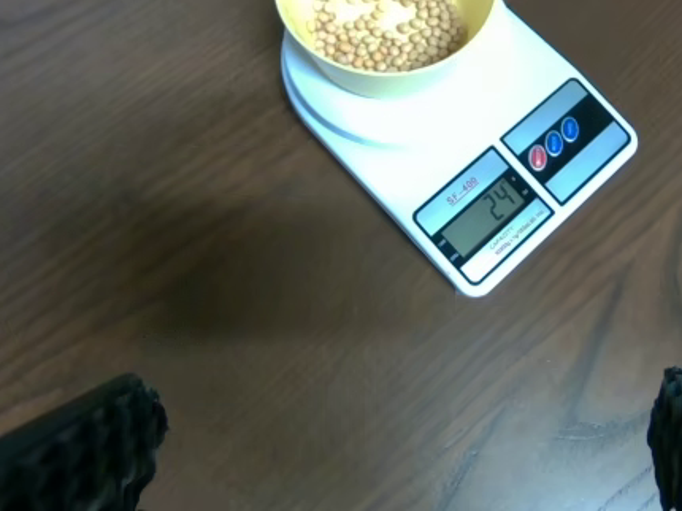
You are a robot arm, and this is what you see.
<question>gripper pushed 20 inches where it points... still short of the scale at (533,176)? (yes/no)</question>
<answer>No</answer>
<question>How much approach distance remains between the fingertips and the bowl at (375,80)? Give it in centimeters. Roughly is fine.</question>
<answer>~20 centimeters</answer>
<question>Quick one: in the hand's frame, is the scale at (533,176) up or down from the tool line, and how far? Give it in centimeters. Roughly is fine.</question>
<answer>4 centimeters down</answer>
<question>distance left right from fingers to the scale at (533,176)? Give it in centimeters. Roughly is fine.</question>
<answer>7 centimeters right</answer>
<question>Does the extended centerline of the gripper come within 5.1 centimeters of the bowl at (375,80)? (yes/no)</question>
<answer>Yes</answer>
